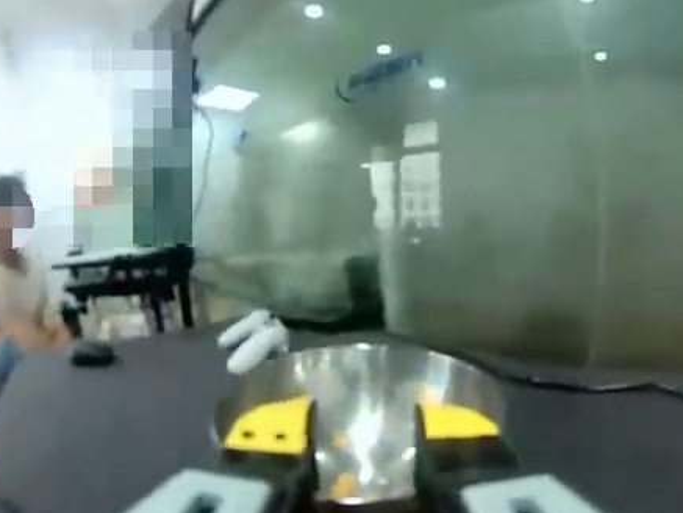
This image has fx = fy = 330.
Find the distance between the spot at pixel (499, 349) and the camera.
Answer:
about 499 mm
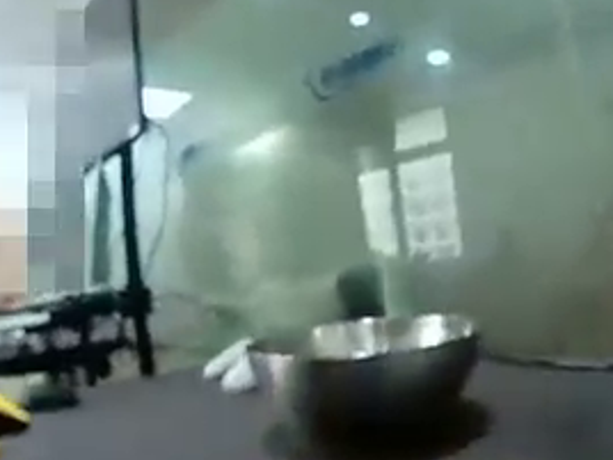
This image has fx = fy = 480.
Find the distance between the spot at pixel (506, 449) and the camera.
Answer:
about 309 mm
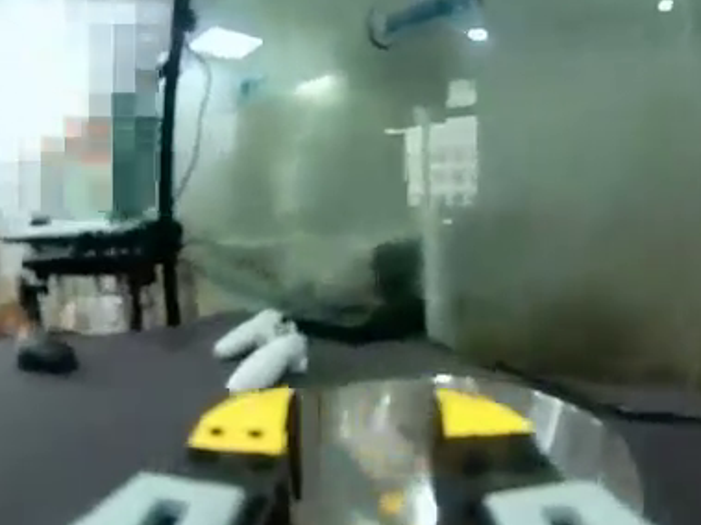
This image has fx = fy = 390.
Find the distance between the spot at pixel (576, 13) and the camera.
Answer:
about 356 mm
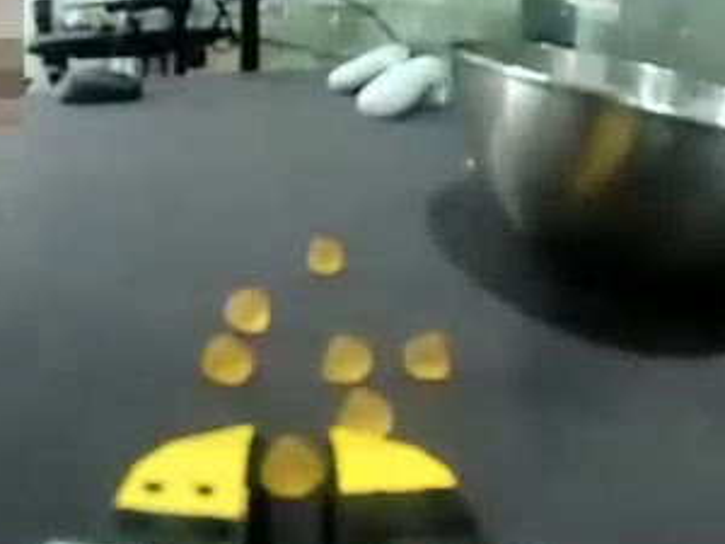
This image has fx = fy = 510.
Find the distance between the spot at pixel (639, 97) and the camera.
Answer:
about 273 mm
